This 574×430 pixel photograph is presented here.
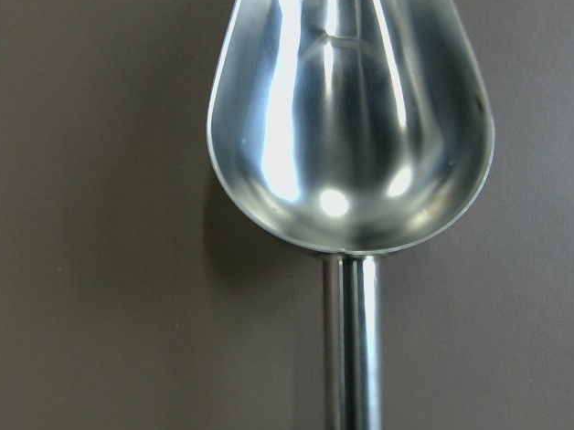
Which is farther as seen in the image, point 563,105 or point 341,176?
point 563,105

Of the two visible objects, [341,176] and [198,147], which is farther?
[198,147]

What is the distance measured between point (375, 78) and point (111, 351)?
6.18 inches

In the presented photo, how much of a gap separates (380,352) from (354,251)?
4.7 cm

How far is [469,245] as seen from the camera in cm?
18.1

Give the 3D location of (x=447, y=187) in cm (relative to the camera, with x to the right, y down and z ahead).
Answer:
(6.1, -1.0, 16.1)

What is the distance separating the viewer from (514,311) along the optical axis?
17.8cm

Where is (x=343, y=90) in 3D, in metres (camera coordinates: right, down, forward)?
(0.022, -0.050, 0.169)

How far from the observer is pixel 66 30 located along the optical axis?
19.2 centimetres

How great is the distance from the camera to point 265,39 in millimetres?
169

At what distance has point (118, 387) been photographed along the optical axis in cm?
17.6

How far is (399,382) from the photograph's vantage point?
0.576 feet

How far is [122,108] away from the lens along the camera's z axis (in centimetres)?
18.8

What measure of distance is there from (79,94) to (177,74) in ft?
0.146

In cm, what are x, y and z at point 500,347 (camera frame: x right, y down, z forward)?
(8.9, 5.5, 17.7)

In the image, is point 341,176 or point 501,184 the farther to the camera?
point 501,184

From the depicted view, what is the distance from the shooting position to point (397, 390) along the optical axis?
0.575 ft

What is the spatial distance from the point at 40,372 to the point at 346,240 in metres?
0.139

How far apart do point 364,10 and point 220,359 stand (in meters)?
0.156

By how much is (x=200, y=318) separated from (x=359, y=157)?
0.307 ft

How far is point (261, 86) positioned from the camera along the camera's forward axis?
167 millimetres
